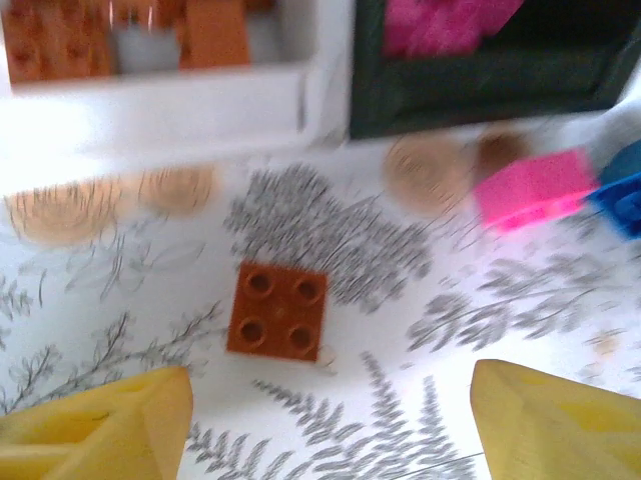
Is the pink lego at [539, 189] on the gripper's right or left side?
right
How far must you still advance to be level with the pink lego at [539, 189]? Answer in cm. Round it.
roughly 7 centimeters
